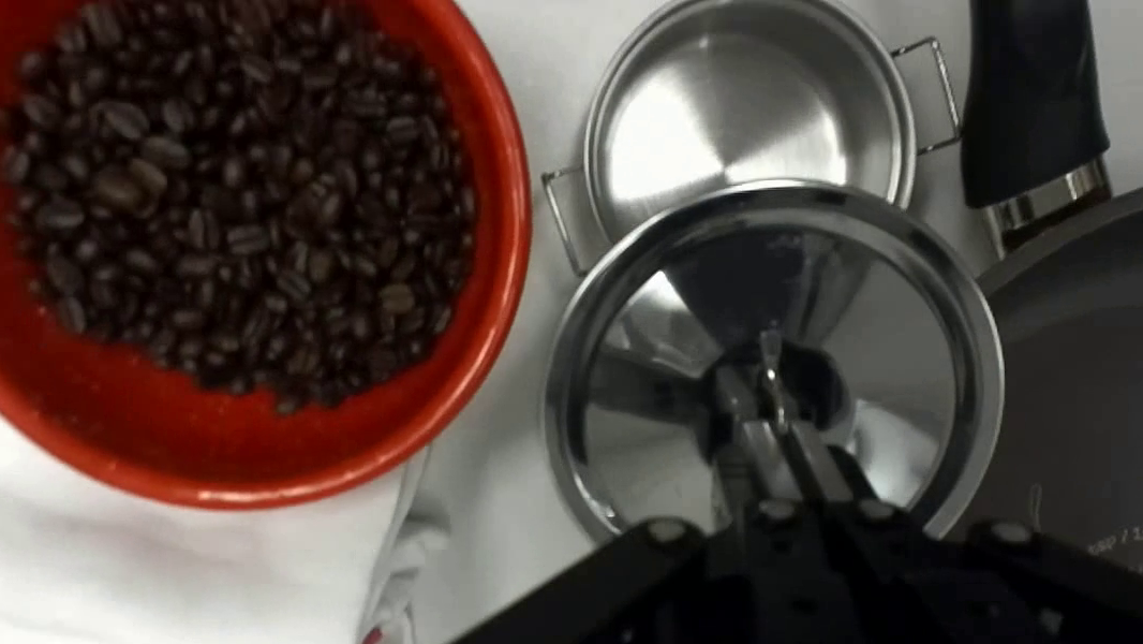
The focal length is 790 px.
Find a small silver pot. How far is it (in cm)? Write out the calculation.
Pixel: (731, 107)
Edge pixels: (582, 147), (902, 80)
Apparent size = √((902 - 582)² + (147 - 80)²) = 327 px
Physical size ≈ 9.7 cm
Depth = focal length × physical size / apparent size = 790 × 9.7 / 327 = 23.4 cm
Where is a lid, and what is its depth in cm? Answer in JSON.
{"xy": [899, 310], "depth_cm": 18.1}
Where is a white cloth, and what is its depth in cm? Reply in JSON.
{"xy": [158, 623], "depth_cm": 23.2}
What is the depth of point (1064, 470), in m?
0.297
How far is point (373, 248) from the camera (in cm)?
24.3
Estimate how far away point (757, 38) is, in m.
0.248
